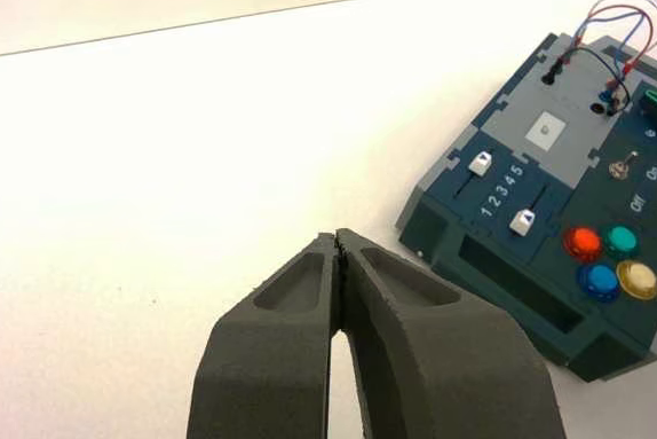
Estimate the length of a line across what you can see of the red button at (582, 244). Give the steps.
Real size ~ 3.0 cm
Endpoints: (563, 244), (601, 244)
Size in pixels = 601 - 563 = 38 px
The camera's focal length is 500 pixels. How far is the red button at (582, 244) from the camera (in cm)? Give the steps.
Depth = focal length * real size / size in pixels = 500 * 3.0 / 38 = 39.5 cm
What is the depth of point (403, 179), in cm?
52.7
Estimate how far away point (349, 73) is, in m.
0.609
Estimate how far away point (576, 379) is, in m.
0.422
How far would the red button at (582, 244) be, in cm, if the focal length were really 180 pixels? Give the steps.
Depth = focal length * real size / size in pixels = 180 * 3.0 / 38 = 14.2 cm
